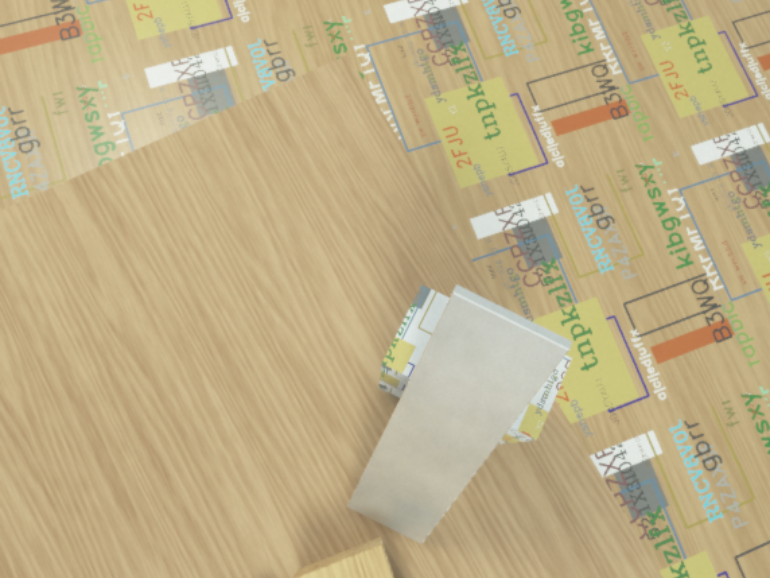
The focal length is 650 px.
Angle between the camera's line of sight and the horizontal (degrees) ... 75 degrees
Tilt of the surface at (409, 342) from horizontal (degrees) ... 0 degrees
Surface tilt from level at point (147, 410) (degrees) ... 0 degrees
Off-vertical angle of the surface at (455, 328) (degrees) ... 32 degrees
